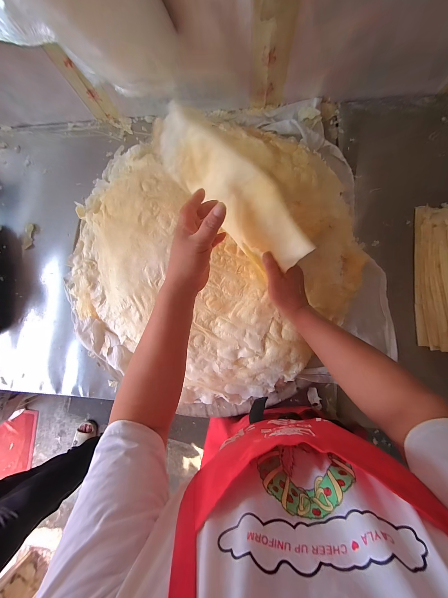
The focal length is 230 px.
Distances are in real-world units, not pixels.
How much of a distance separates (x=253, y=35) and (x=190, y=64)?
14.5 centimetres

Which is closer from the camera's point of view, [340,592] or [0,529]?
[340,592]

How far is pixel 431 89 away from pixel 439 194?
0.818 ft

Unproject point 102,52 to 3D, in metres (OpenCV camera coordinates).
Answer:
(-0.217, -0.438, 0.406)

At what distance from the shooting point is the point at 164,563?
173 mm

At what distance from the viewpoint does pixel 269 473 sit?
0.23 m

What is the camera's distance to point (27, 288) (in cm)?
69.5

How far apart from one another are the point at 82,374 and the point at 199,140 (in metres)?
0.65

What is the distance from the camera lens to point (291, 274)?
39.7cm

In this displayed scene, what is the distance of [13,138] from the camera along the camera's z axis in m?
0.72

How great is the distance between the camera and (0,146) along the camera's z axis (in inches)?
28.62

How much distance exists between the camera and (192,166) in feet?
1.30

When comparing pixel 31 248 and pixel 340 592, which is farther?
pixel 31 248

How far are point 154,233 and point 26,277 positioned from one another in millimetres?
482

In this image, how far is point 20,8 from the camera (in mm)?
361

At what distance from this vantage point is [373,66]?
0.49 meters

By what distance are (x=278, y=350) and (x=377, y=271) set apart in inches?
11.61

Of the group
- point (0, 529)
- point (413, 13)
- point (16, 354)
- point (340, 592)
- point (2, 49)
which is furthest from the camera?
point (0, 529)

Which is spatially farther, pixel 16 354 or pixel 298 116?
pixel 16 354

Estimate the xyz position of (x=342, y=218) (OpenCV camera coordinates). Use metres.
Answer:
(0.271, -0.184, 0.521)

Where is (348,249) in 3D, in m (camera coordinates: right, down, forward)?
(0.281, -0.111, 0.515)

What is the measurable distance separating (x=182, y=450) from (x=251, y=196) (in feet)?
5.00

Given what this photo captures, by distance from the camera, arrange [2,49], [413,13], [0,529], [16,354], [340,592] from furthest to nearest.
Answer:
[0,529], [16,354], [2,49], [413,13], [340,592]
